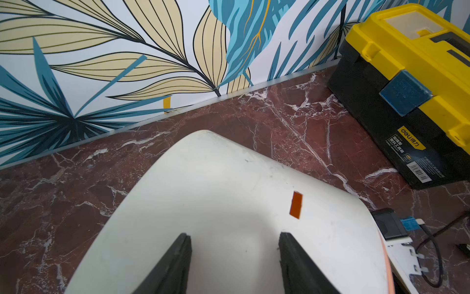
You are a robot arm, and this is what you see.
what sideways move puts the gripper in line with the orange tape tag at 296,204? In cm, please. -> Looks like 4.3 centimeters right.
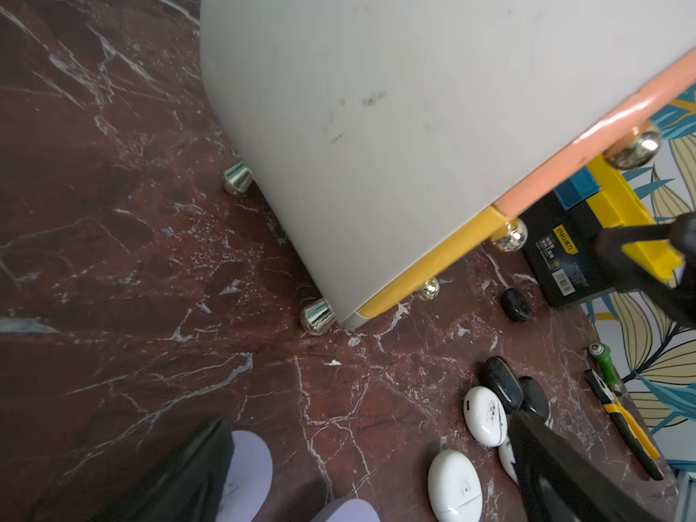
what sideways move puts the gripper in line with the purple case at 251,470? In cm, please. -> Looks like 6.1 centimeters left.
